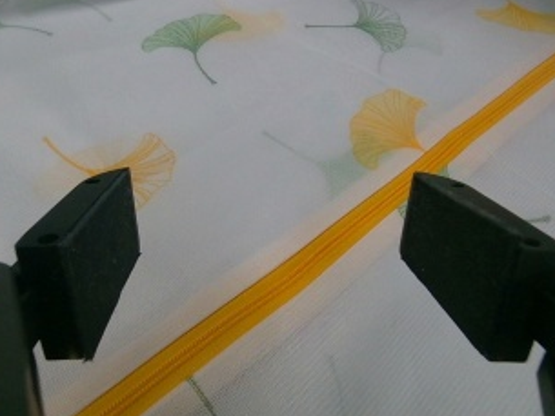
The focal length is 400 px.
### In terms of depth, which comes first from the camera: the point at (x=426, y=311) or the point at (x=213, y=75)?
point at (x=426, y=311)

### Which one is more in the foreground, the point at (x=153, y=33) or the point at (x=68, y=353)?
point at (x=68, y=353)

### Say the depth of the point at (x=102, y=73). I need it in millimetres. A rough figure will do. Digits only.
197

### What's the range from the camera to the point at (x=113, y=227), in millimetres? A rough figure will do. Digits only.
87

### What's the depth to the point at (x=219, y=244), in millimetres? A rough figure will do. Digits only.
150

